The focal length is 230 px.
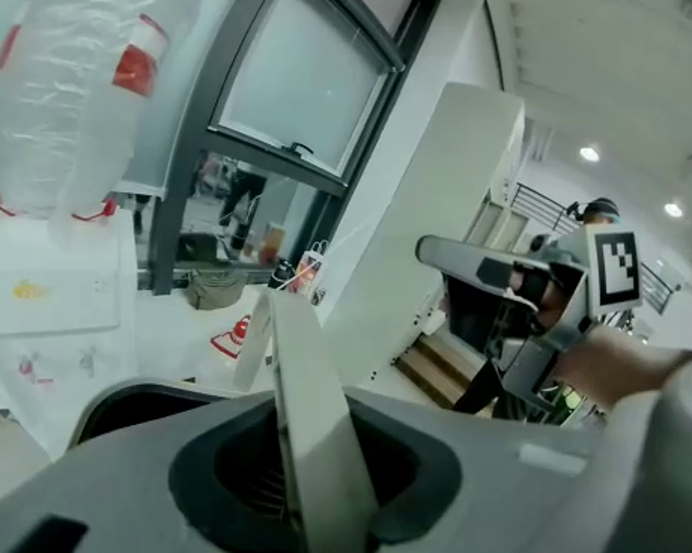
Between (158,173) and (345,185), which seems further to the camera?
(345,185)

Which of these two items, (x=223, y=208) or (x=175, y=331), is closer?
(x=175, y=331)

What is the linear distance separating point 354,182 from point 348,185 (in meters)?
0.04

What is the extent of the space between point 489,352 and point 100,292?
1.566 feet

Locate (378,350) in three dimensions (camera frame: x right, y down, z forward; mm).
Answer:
(192, 427, 1279)

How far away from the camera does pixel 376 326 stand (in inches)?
50.46

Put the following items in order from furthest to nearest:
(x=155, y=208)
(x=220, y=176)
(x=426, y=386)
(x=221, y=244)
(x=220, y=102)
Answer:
(x=426, y=386) → (x=221, y=244) → (x=220, y=176) → (x=155, y=208) → (x=220, y=102)

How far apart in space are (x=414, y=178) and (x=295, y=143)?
62.5 centimetres

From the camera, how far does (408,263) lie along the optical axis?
1170mm

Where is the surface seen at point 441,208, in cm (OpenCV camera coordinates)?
(46.9, -33.0, 106.5)

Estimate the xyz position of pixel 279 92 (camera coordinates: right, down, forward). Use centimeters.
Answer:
(-25.7, -78.7, 77.6)

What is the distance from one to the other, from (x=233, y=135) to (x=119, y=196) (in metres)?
0.50

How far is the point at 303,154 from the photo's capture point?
1.02m

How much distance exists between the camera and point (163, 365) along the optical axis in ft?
2.12

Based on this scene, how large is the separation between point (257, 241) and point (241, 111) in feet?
2.63

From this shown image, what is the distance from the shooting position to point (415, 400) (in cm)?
160.1

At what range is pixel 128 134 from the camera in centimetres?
20.9

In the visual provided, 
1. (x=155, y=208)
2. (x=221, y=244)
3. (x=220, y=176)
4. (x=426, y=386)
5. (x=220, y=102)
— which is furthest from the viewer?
(x=426, y=386)

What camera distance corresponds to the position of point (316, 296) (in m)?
1.34

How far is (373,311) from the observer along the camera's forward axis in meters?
1.29

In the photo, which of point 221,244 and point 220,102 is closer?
point 220,102

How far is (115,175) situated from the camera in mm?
229

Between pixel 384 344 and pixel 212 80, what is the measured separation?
141.7 cm
